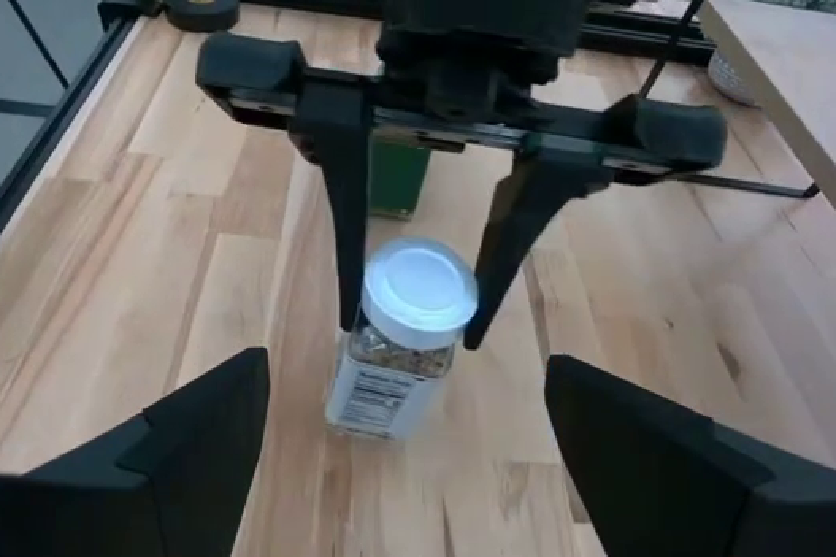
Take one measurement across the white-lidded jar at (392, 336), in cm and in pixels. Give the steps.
Actual span ≈ 4.0 cm
Endpoints: (354, 324), (452, 355)
Apparent span = √((452 − 354)² + (355 − 324)²) = 103 px
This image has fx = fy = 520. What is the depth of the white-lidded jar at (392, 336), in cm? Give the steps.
Depth = focal length × actual span / apparent span = 520 × 4.0 / 103 = 20.2 cm
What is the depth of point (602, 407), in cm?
8.6
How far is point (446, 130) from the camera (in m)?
0.187
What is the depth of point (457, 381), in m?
0.316
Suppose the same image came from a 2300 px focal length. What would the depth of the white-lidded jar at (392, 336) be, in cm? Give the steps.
Depth = focal length × actual span / apparent span = 2300 × 4.0 / 103 = 89.3 cm
